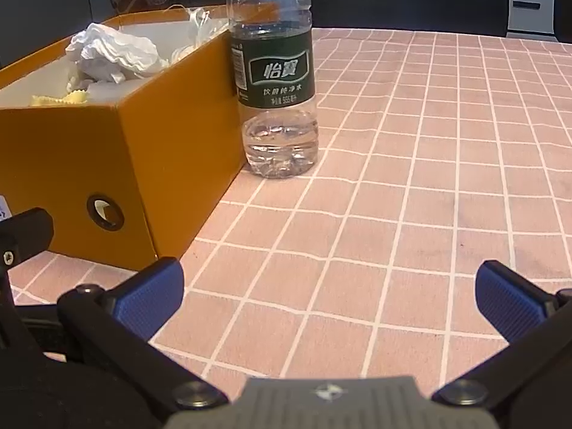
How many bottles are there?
There is one bottle.
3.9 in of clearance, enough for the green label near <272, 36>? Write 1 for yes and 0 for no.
1
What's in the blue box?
The box is orange-brown, not blue, and it holds crumpled white material and something yellowish.
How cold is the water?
I can't tell the water's temperature from a photo.
